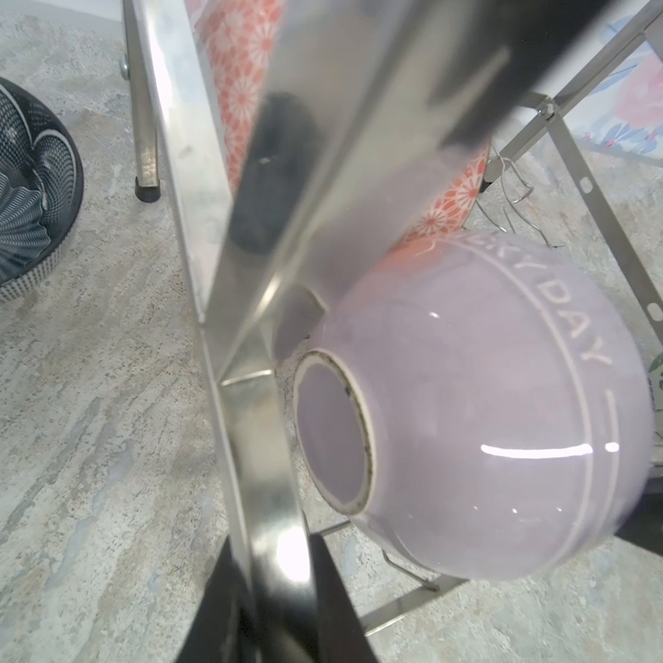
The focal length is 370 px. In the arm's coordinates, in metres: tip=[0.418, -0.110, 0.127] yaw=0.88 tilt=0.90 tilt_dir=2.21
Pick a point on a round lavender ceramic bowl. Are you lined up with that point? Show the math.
Round lavender ceramic bowl: pixel (472, 399)
Going straight down, the gripper lands at: (214, 532)
Gap right in the picture ~ 0.048 m
Gap up in the picture ~ 0.035 m
Picture right, in the arm's axes = (cos(yaw), sin(yaw)) = (cos(0.88), sin(0.88)) = (0.637, 0.771)
Picture up, in the arm's axes = (-sin(yaw), cos(yaw)) = (-0.771, 0.637)
Move = gap right * picture right + gap up * picture up = 0.048 * (0.637, 0.771) + 0.035 * (-0.771, 0.637) = (0.004, 0.059) m
Target = tip + move = (0.418, -0.110) + (0.004, 0.059) = (0.422, -0.051) m
Length of the move = sqrt(0.004**2 + 0.059**2) = 0.059 m
Lined up (within 0.02 m)? 0.059 >= 0.02, so no
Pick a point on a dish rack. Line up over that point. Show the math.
Dish rack: pixel (472, 56)
Going straight down, the gripper lands at: (214, 532)
Gap right in the picture ~ -0.006 m, after correcting for the viewing angle (in raw pixels, the point is right of the landing spot)
Gap up in the picture ~ 0.045 m
Picture right, in the arm's axes = (cos(yaw), sin(yaw)) = (cos(0.88), sin(0.88)) = (0.637, 0.771)
Picture up, in the arm's axes = (-sin(yaw), cos(yaw)) = (-0.771, 0.637)
Move = gap right * picture right + gap up * picture up = -0.006 * (0.637, 0.771) + 0.045 * (-0.771, 0.637) = (-0.039, 0.024) m
Target = tip + move = (0.418, -0.110) + (-0.039, 0.024) = (0.379, -0.086) m
Length of the move = sqrt((-0.039)**2 + 0.024**2) = 0.046 m
Already lined up (within 0.02 m)? 0.046 >= 0.02, so no
